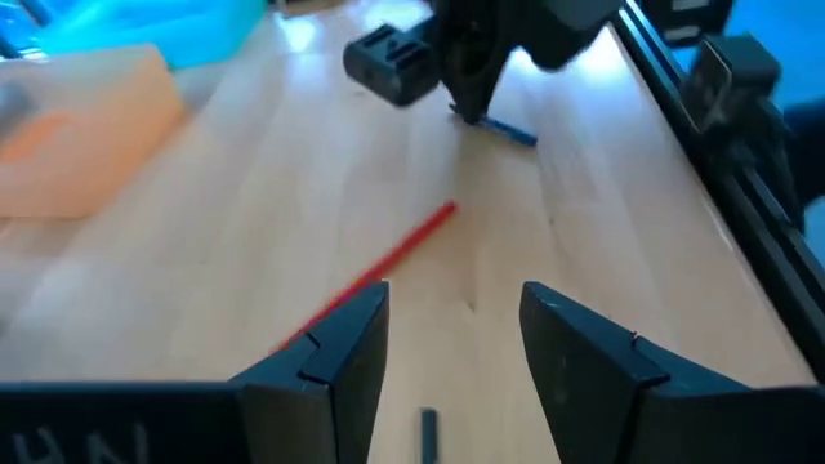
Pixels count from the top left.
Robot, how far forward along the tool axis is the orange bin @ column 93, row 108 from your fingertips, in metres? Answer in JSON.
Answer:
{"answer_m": 0.277}
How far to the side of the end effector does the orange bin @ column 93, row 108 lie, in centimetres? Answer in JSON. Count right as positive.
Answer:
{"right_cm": -29.1}
